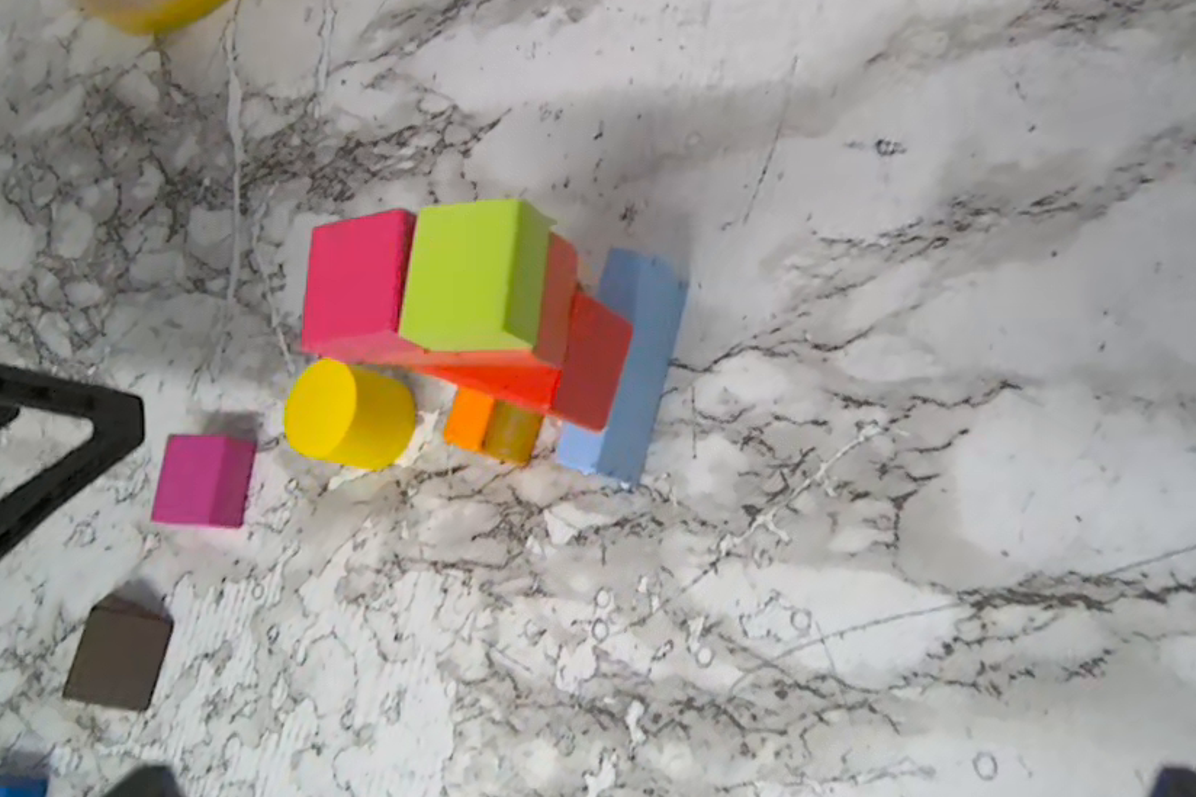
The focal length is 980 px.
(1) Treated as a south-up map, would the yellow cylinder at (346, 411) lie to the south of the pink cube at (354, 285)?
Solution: No.
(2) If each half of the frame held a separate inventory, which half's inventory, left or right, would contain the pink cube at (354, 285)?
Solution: Left.
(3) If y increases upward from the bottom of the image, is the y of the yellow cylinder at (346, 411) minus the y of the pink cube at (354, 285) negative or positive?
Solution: Negative.
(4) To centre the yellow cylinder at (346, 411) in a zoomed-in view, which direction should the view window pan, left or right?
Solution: Left.
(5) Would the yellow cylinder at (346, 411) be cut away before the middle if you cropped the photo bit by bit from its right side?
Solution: No.
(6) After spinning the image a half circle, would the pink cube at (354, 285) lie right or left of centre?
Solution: Right.
